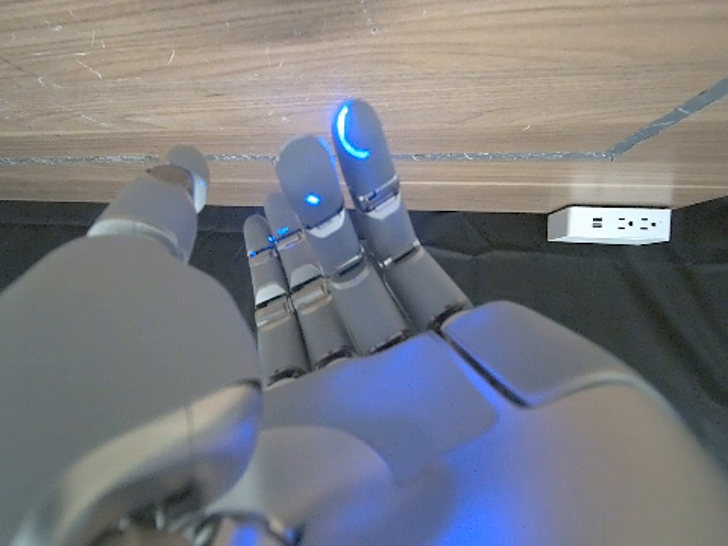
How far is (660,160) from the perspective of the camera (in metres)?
0.37

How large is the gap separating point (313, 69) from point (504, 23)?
114 mm

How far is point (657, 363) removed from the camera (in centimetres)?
59.4

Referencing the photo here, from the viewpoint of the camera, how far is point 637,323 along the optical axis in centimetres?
60.1

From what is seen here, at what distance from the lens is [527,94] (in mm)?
258

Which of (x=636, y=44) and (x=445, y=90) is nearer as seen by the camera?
(x=636, y=44)

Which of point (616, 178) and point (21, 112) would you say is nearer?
point (21, 112)

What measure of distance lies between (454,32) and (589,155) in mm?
241

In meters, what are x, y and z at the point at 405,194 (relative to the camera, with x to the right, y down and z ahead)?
(0.060, -0.109, 0.532)

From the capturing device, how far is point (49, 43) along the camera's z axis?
20.0cm

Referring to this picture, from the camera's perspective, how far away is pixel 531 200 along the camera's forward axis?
54.3 cm

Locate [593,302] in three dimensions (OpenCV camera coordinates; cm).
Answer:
(37.8, 4.6, 61.0)

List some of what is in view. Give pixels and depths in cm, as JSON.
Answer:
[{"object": "power strip", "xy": [607, 225], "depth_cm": 55.3}]

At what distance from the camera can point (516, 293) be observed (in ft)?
2.03

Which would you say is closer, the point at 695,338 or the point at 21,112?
the point at 21,112

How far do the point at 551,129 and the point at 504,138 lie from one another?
36mm

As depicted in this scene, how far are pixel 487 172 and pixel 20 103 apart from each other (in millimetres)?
475

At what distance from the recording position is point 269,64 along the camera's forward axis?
223 mm
